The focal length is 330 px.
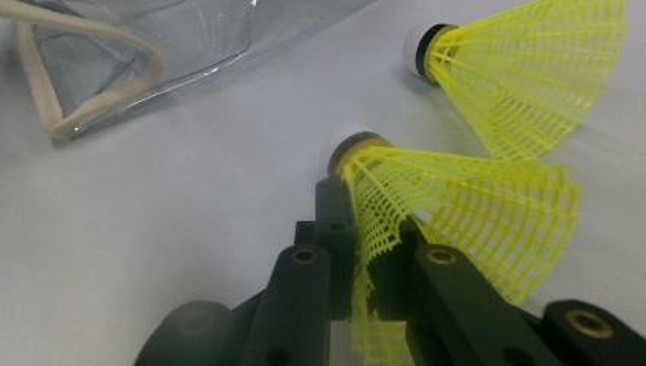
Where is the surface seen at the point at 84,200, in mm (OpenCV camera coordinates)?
(-110, 8, 152)

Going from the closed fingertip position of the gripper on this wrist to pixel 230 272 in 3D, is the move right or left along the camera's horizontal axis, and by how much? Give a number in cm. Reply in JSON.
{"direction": "left", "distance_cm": 4.3}

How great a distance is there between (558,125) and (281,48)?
154 mm

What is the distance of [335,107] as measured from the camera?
16.8 centimetres

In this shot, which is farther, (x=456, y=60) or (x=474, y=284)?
(x=456, y=60)

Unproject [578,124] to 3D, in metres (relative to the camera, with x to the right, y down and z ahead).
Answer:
(0.112, -0.025, 0.143)

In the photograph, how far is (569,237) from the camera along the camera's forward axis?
11.6 centimetres

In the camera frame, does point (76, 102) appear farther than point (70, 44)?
No

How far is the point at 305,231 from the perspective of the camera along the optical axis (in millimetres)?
86

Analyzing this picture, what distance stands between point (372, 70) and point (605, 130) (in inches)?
4.31

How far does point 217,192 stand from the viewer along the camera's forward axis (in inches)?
5.73

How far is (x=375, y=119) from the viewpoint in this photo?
0.160 meters

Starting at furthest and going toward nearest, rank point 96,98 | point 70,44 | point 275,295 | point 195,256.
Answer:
point 70,44 → point 96,98 → point 195,256 → point 275,295

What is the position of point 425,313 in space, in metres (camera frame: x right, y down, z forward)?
(0.022, 0.027, 0.069)

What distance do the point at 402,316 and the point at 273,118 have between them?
0.393ft

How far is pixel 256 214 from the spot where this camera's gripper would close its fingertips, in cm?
4.4

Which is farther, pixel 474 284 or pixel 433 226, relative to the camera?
pixel 433 226

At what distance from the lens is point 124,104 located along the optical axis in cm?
18.0

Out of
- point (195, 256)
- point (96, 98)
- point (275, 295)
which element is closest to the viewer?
point (275, 295)

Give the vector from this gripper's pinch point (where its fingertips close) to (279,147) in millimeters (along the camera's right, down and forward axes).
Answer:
(-29, -23, 45)

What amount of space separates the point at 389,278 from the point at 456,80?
0.108 m

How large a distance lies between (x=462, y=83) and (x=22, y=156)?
0.742 ft

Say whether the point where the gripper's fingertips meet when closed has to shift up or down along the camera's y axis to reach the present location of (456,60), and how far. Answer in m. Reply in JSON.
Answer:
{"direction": "up", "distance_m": 0.060}

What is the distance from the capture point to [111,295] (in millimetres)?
123

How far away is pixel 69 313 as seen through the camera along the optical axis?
0.121 m

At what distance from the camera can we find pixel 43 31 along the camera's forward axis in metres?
0.244
